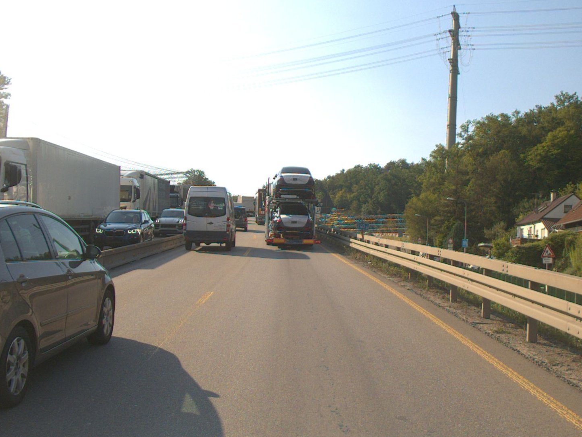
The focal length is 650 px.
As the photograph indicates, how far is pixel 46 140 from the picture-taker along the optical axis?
24.8 m

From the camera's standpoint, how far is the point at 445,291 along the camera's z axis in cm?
1375

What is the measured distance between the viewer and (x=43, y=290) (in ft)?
18.6

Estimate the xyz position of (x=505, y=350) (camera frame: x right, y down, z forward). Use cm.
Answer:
(247, 145, 746)

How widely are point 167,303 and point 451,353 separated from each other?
549 centimetres

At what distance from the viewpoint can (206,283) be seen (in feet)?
47.5

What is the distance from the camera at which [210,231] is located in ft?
87.7

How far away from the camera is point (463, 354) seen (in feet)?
23.8

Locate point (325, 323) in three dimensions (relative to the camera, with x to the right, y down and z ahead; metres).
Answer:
(0.49, 1.41, 9.25)

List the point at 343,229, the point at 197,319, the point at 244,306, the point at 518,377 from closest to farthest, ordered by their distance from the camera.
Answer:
the point at 518,377, the point at 197,319, the point at 244,306, the point at 343,229

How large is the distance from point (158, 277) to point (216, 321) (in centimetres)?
701

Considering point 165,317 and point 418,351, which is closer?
point 418,351

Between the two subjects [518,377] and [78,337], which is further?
[78,337]

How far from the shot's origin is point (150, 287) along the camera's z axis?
13.6 meters

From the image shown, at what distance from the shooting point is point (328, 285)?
14337 millimetres

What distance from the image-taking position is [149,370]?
6514mm

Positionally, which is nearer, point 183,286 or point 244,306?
point 244,306

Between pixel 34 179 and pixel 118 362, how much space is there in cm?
1893

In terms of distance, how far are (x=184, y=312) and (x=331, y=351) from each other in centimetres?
361

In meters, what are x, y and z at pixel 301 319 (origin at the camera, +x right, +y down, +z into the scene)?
(0.15, 1.40, 9.54)

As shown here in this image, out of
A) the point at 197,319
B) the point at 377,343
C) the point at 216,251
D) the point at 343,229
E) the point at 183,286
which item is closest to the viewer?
the point at 377,343

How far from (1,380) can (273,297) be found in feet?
24.6

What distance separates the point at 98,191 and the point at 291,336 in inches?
1030
